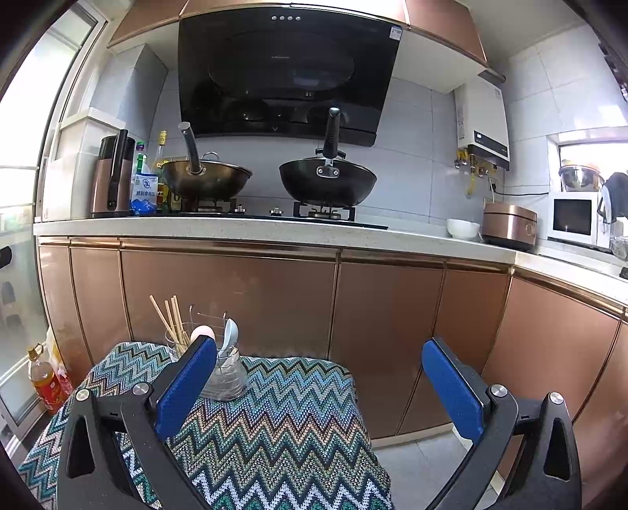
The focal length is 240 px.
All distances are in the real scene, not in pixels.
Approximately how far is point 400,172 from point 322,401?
3.512 ft

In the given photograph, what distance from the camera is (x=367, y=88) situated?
783 mm

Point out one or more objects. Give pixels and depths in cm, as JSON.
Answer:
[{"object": "holder", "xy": [226, 377], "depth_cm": 39.3}, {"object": "zigzag cloth", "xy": [275, 424], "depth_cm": 36.3}]

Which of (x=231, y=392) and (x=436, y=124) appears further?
(x=436, y=124)

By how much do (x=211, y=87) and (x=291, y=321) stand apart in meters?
0.978

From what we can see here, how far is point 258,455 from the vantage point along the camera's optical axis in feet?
0.950

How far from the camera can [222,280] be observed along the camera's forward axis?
529 mm

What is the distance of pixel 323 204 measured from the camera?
0.765m

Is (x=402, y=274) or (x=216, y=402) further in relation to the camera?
(x=402, y=274)

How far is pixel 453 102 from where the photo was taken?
102.6 centimetres

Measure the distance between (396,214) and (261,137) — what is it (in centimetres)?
75.1

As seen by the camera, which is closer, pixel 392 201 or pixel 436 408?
pixel 436 408

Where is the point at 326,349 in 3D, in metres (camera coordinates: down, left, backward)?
(0.211, -0.018, -0.600)

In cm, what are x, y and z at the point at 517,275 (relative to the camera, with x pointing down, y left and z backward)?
(2.9, -65.1, -60.2)

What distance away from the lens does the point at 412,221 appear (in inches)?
45.43

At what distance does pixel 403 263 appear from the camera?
571mm

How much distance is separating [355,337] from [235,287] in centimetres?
32.2

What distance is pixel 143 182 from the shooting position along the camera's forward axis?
2.150 ft
